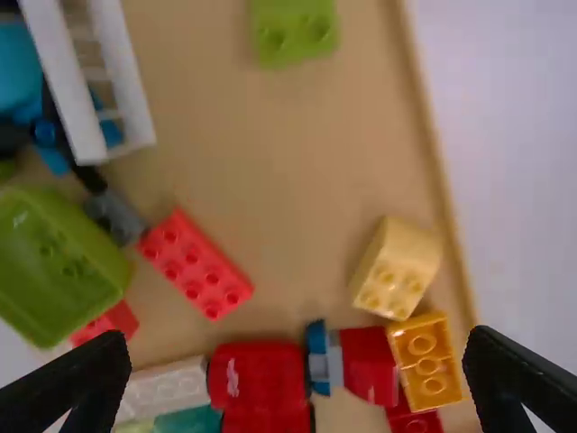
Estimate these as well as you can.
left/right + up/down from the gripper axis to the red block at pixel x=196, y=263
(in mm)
left by 55; down by 34
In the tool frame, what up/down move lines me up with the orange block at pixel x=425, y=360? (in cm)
down by 8.8
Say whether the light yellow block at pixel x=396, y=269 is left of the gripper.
no
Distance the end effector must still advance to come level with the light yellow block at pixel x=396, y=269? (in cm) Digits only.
7.7
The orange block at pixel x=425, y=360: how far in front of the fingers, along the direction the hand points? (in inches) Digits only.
3.0
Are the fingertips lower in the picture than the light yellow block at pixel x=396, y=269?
yes
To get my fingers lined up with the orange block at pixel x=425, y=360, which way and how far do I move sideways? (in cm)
right by 7.4
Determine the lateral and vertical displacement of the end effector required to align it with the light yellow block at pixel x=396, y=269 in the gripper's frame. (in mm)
right by 50; down by 27
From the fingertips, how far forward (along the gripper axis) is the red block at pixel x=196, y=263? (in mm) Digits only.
93
